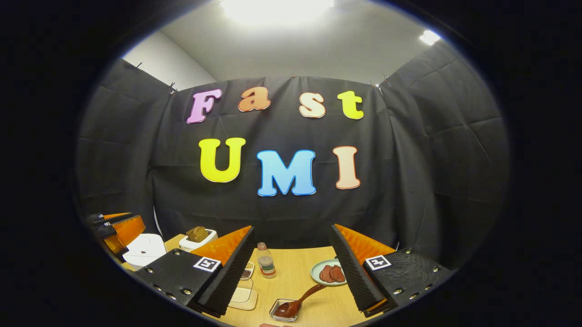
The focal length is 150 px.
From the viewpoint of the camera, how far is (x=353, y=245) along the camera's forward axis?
3.82 inches

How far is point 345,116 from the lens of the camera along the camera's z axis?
0.99 meters

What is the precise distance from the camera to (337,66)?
5.881ft

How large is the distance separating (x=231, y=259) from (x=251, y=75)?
2910 millimetres

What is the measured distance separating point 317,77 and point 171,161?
4.624 ft

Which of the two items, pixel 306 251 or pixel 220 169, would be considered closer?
pixel 306 251

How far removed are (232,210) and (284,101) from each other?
91.8 cm

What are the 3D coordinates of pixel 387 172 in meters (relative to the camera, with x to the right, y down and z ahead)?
(0.652, 0.051, 0.853)

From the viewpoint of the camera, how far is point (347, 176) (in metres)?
0.88

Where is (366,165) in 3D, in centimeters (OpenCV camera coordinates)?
(49.6, 0.1, 89.9)

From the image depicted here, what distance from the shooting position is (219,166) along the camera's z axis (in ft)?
2.77

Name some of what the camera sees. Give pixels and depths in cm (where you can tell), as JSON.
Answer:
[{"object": "dark spoon", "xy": [295, 303]}, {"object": "small clear dish", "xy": [275, 314]}, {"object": "bottle", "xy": [266, 260], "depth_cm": 42.0}]

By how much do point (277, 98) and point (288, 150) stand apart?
46.3 cm

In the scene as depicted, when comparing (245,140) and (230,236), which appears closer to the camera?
(230,236)

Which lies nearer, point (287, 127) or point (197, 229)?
point (197, 229)

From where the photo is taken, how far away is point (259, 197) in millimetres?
836

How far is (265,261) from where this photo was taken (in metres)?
0.42

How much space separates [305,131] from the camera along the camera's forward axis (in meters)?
0.94
